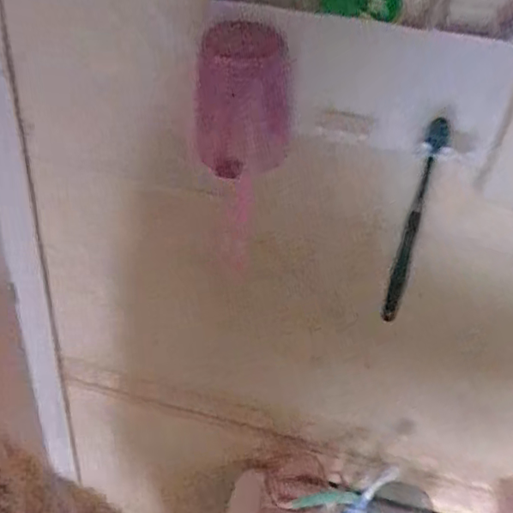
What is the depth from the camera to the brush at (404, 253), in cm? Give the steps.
Opposite edges: (442, 117), (390, 322)
True size across the view ≈ 16.7 cm
Apparent size = sqrt((442 - 390)^2 + (322 - 117)^2) = 211 px
Focal length ≈ 550 px
Distance = focal length * true size / apparent size = 550 * 16.7 / 211 = 43.5 cm
